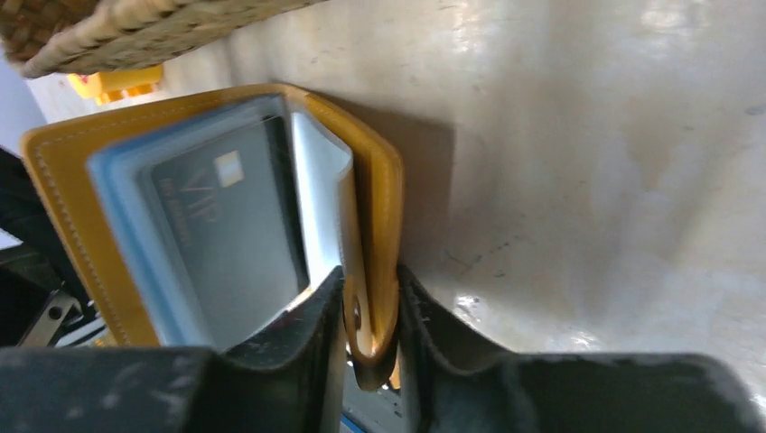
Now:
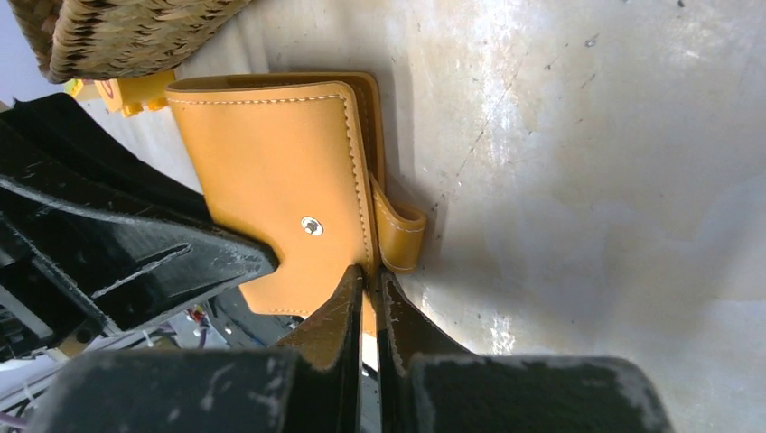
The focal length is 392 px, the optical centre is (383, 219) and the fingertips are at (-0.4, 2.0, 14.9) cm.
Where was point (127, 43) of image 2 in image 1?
[137, 48]
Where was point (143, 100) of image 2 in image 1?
[124, 87]
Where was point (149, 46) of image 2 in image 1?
[159, 49]
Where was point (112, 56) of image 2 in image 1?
[111, 57]
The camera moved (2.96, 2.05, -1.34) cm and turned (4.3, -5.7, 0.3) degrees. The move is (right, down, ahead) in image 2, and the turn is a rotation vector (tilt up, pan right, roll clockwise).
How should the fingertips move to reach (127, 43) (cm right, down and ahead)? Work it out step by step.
In image 1: (137, 48)
Lens distortion: small
Corrected for the turn = (137, 48) rotated by (-4.3, 5.7, -0.3) degrees = (193, 91)
Disparity in x = 193 - 127 = 66 px
Pixels from centre = 193 - 383 = -190 px
Depth = (focal length * move right - pixels from centre * move ahead) / disparity = (392 * 2.96 - (-190) * (-1.34)) / 66 = (1160.32 - 254.6) / 66 = 905.72 / 66 = 13.7 cm
Right of the camera ~ -9.1 cm
Down from the camera ~ -6.2 cm
Offset = (right, down, depth) - fingertips = (-9.1, -6.2, 13.7) - (-0.4, 2.0, 14.9) = (-8.7, -8.2, -1.2) cm
Between the fingers? no
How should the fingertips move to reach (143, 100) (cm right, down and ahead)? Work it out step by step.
In image 1: (124, 87)
Lens distortion: small
Corrected for the turn = (124, 87) rotated by (-4.3, 5.7, -0.3) degrees = (181, 127)
Disparity in x = 181 - 143 = 38 px
Pixels from centre = 181 - 383 = -202 px
Depth = (focal length * move right - pixels from centre * move ahead) / disparity = (392 * 2.96 - (-202) * (-1.34)) / 38 = (1160.32 - 270.68) / 38 = 889.64 / 38 = 23.4 cm
Right of the camera ~ -14.5 cm
Down from the camera ~ -7.2 cm
Offset = (right, down, depth) - fingertips = (-14.5, -7.2, 23.4) - (-0.4, 2.0, 14.9) = (-14.1, -9.2, 8.5) cm
Between the fingers? no
